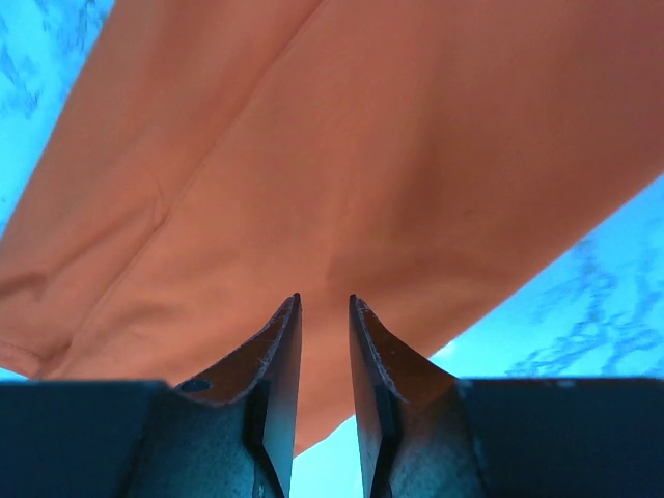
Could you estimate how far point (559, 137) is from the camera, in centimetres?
14.1 cm
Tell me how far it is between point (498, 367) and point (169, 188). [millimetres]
165 mm
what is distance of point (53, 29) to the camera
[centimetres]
16.8 cm
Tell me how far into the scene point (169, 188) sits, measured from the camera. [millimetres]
180 mm
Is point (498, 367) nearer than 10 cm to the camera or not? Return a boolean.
false
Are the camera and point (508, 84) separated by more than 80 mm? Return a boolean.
true
